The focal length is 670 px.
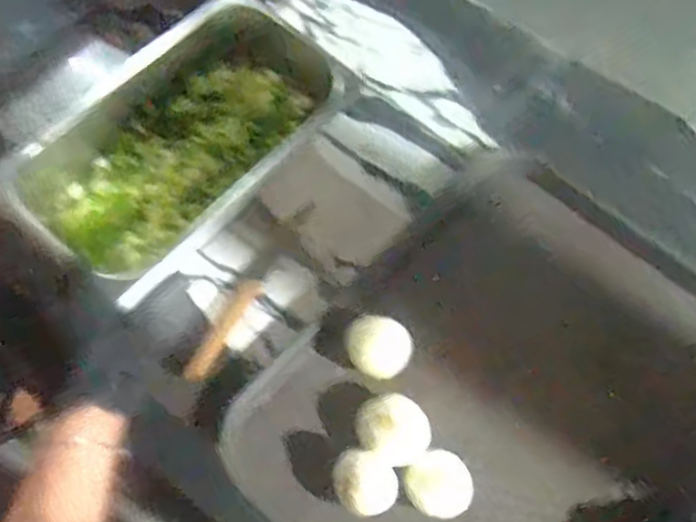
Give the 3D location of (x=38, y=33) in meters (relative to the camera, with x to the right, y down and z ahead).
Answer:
(-0.362, -0.266, 0.753)

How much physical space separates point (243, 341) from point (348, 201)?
0.191 m

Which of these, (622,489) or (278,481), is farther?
(622,489)

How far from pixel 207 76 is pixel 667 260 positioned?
484 mm

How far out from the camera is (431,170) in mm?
729

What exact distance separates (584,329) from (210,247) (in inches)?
14.88

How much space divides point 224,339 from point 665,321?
16.73 inches

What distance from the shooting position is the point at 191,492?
1.690 feet

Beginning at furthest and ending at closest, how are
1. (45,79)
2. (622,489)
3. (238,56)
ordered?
(45,79), (238,56), (622,489)

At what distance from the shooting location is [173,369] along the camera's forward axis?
56.6cm

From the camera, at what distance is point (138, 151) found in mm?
630

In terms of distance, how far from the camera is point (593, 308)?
2.326 feet

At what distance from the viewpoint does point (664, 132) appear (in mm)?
773

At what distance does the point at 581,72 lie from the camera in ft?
2.726

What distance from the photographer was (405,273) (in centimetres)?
67.6

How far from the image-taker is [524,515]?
0.578 metres

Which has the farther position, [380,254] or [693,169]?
[693,169]

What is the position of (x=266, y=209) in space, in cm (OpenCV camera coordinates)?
(-8.4, -5.0, 66.7)

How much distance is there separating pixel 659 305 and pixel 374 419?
0.328 m

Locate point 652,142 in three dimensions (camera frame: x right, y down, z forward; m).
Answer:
(0.315, -0.123, 0.775)

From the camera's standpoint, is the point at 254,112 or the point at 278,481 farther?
the point at 254,112

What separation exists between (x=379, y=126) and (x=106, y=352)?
1.248ft

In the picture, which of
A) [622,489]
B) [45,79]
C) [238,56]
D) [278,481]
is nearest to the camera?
[278,481]
